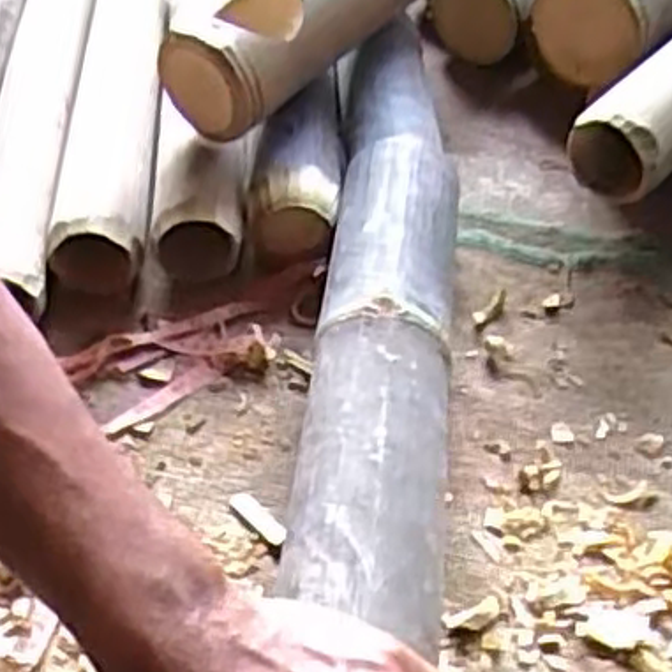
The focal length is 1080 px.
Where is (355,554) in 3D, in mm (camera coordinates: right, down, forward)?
(8, 89, 443)

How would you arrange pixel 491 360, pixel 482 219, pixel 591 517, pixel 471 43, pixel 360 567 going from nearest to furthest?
1. pixel 360 567
2. pixel 591 517
3. pixel 491 360
4. pixel 482 219
5. pixel 471 43

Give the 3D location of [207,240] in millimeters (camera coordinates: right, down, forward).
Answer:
(-77, -57, 645)

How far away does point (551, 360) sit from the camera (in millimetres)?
621

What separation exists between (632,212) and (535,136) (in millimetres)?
99

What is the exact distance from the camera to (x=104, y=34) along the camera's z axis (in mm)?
865

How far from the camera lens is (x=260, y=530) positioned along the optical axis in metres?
0.56

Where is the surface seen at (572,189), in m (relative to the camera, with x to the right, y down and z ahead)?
(0.154, -0.095, 0.712)

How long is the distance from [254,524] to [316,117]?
0.27 metres

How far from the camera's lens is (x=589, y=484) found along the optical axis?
56.6 cm

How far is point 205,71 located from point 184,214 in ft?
0.28

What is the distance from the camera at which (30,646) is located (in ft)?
1.69

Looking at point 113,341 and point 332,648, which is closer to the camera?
point 332,648

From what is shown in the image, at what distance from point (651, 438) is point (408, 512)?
17.7 cm

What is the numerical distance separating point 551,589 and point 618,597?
0.102 ft

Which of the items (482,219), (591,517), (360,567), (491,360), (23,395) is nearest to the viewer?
(23,395)

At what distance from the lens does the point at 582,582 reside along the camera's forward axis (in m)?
0.53

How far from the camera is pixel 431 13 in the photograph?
2.574ft

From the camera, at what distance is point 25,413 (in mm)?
357

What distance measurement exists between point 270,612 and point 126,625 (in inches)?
2.33

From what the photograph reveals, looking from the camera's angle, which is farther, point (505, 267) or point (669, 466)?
point (505, 267)

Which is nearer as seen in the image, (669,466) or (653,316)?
(669,466)

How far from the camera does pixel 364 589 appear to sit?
1.426 feet
